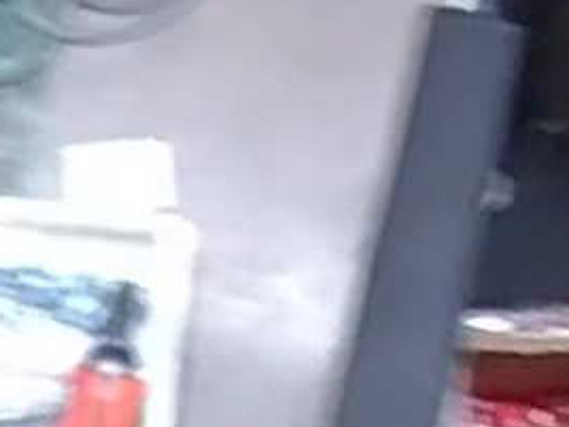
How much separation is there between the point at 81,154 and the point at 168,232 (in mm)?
86

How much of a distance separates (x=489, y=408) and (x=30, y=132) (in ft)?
1.773

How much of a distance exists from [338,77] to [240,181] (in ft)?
0.403

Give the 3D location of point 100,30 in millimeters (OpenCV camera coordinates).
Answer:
(-134, -134, 1131)

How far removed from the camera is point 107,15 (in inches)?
44.23

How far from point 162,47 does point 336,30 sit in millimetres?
153

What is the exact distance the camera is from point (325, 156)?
44.20 inches

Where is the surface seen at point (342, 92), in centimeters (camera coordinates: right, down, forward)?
(4.1, -8.5, 109.7)

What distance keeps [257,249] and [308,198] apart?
0.058m

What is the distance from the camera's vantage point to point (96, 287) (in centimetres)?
106.0

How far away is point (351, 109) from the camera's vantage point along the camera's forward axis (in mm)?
1098

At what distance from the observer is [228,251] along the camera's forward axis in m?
1.171

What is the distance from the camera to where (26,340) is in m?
1.063

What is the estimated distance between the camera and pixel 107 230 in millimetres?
1099

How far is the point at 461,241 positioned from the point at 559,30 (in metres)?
0.262

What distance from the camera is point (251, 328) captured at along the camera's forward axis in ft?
3.763

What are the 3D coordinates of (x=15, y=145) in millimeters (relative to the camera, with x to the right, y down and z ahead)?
(-193, -49, 1109)

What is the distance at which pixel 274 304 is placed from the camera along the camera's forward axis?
113.4 centimetres
